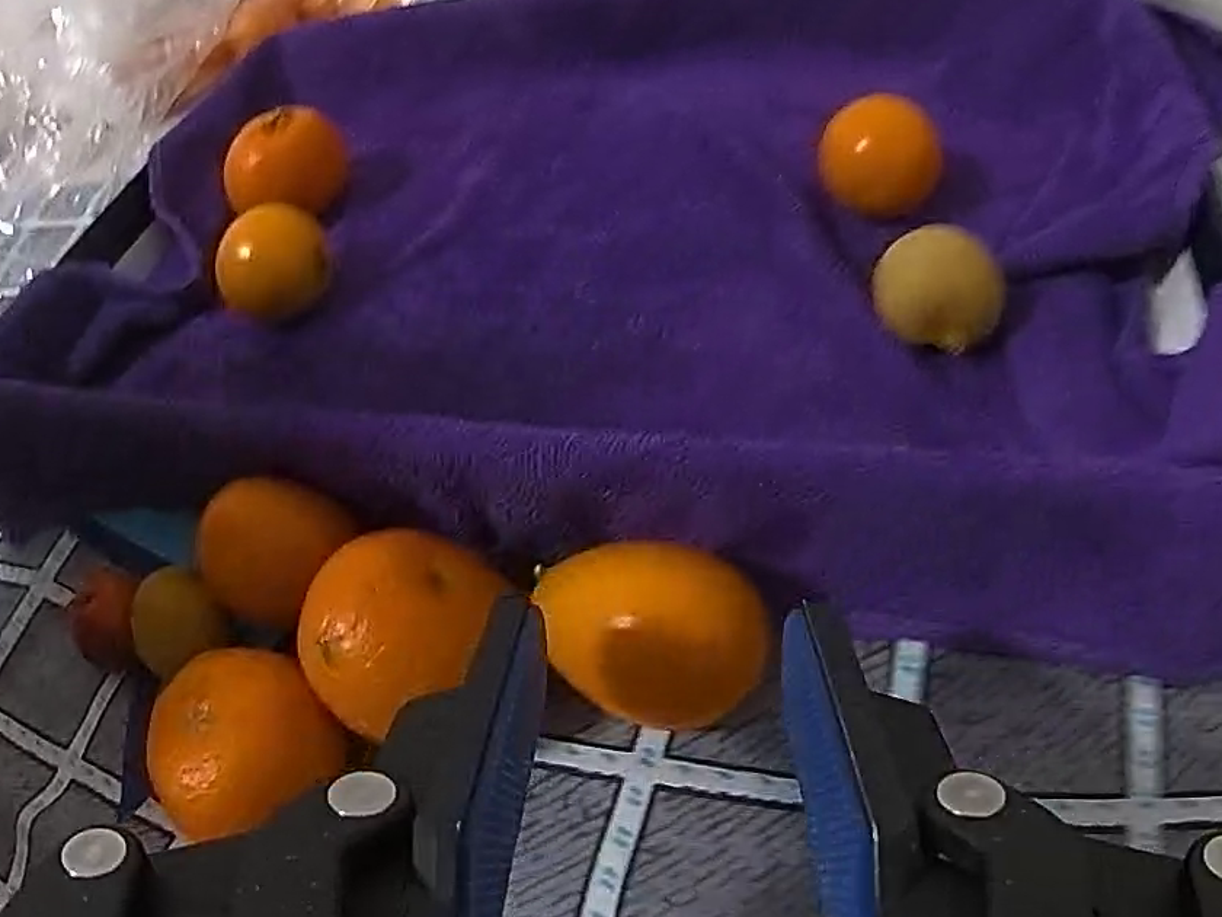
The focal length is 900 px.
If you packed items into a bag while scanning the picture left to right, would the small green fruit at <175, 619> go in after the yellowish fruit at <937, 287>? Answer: no
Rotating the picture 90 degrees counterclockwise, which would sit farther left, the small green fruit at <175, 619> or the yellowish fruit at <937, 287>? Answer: the yellowish fruit
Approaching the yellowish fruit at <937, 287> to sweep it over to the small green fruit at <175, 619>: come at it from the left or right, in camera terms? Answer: right
